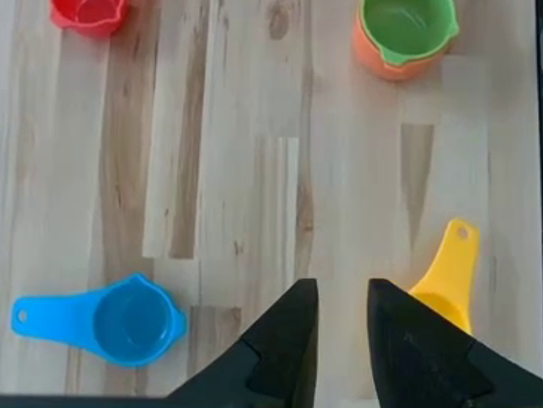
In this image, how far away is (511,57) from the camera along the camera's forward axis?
45.0 centimetres

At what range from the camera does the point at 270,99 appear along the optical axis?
445 millimetres

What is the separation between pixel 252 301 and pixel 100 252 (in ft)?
0.450

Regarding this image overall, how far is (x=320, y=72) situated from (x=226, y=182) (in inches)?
5.29

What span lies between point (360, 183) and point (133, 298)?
0.217 metres

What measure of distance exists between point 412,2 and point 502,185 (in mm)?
185

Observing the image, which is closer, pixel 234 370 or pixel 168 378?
pixel 234 370

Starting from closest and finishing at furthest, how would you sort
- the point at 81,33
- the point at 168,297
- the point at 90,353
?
the point at 168,297 < the point at 90,353 < the point at 81,33

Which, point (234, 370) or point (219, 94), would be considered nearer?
point (234, 370)

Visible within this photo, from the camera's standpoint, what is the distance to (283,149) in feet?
1.435

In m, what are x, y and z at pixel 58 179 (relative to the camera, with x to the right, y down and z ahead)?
(-0.185, -0.021, 0.433)

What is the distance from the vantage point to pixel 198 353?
411 mm

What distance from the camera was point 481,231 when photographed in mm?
426

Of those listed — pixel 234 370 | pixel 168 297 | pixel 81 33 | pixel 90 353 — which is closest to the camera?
pixel 234 370

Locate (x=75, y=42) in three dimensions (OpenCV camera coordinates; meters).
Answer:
(-0.177, -0.146, 0.452)

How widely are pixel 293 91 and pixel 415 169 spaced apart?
0.434 ft

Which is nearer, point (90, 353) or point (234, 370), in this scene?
point (234, 370)

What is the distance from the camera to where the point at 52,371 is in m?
0.409

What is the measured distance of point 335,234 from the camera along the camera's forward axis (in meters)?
0.426

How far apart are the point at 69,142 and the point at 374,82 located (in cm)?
28.0

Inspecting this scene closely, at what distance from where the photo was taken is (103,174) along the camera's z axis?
0.434 meters

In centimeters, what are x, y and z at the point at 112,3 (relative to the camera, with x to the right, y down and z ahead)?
(-14.3, -18.0, 44.8)

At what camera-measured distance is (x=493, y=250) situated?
1.388 ft
